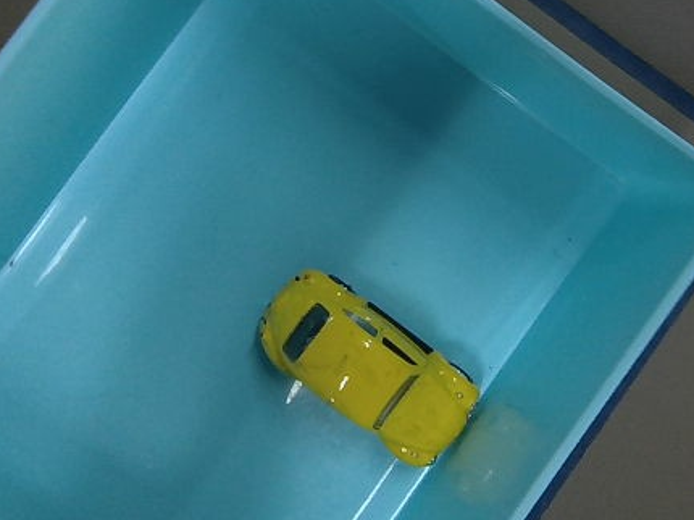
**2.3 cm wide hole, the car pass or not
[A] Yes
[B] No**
[B] No

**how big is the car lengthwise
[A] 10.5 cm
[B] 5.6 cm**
[A] 10.5 cm

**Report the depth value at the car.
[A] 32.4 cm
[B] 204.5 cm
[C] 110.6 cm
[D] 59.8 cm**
[A] 32.4 cm

